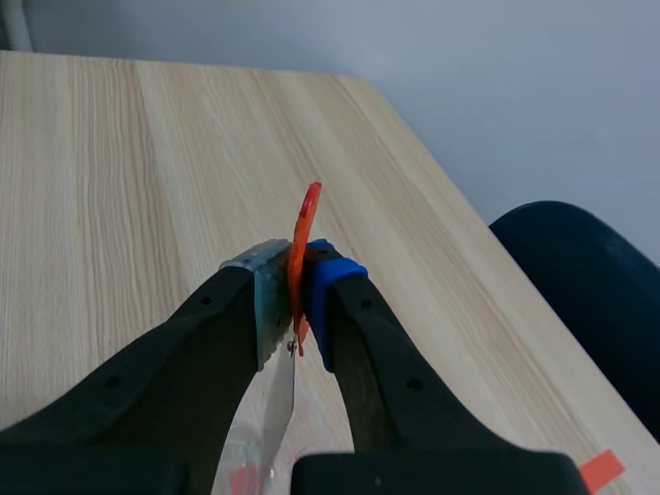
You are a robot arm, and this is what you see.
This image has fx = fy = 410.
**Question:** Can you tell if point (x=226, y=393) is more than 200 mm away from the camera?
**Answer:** No.

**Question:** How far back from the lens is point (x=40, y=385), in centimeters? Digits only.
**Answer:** 27.9

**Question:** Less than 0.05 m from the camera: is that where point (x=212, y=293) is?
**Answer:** No.

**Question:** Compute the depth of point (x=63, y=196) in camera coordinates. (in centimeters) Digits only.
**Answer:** 38.5

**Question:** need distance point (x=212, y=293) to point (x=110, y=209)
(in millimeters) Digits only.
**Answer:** 360

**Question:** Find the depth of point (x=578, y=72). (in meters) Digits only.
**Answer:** 0.651

